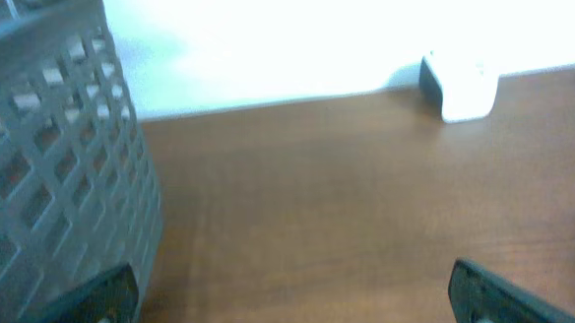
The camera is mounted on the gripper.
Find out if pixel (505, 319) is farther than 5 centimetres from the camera yep
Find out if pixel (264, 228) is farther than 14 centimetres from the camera yep
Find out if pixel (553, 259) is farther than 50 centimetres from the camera nope
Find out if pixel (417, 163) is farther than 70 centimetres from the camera nope
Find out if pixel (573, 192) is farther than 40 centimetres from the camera nope
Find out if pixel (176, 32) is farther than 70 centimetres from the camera nope
